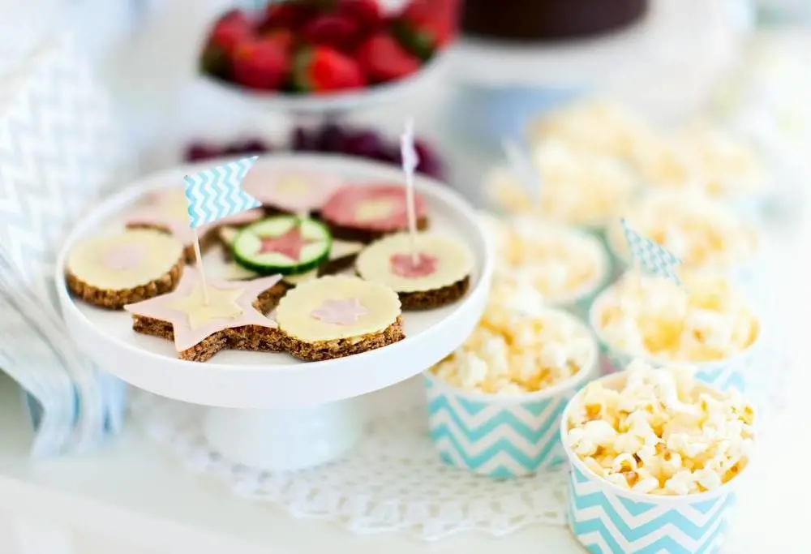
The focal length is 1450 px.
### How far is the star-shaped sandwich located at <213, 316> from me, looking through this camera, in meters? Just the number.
0.692

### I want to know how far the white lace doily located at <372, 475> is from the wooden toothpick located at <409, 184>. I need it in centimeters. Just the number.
15.0

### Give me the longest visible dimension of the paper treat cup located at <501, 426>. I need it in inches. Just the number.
3.5

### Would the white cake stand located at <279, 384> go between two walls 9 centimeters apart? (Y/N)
N

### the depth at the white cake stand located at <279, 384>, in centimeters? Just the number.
65.7

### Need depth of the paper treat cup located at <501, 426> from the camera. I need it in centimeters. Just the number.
72.5

